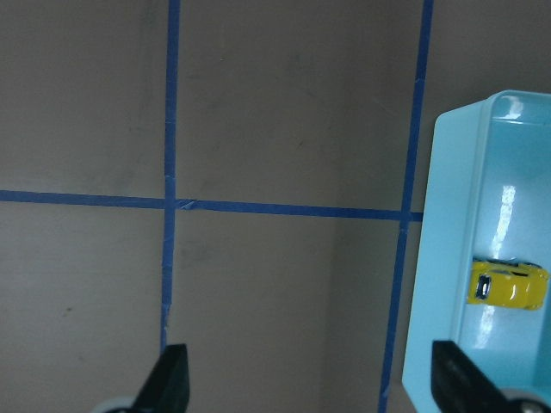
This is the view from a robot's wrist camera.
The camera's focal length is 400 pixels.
<question>Along the gripper's pointing direction, how far is the fingertip plane from the car? I need it in centimeters. No need to be exact. Digits only.</question>
<answer>23</answer>
<question>how far sideways is the car from the tool tip
I need it in centimeters. No need to be exact. Digits only. Positive means right.</question>
<answer>21</answer>
